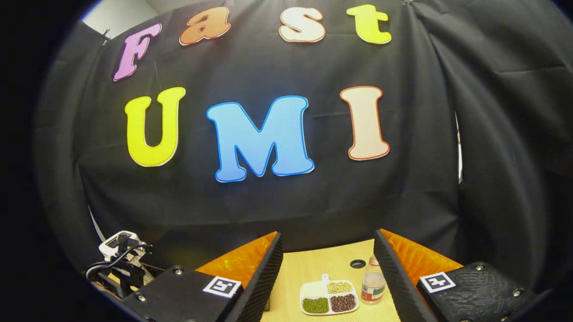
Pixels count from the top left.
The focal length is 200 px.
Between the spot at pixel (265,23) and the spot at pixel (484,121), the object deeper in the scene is the spot at pixel (265,23).
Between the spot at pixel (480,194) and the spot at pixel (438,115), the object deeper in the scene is the spot at pixel (438,115).
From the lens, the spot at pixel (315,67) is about 0.64 m away.
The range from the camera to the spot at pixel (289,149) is 0.66 m.
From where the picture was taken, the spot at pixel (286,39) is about 0.62 m away.
